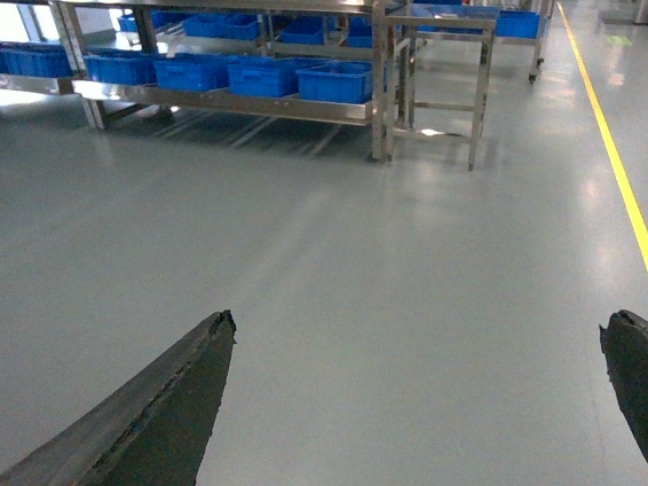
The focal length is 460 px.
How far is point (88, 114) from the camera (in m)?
3.01
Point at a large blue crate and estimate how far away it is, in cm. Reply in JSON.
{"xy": [339, 81], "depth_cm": 234.1}
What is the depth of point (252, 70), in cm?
248.6
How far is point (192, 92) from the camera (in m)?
2.57
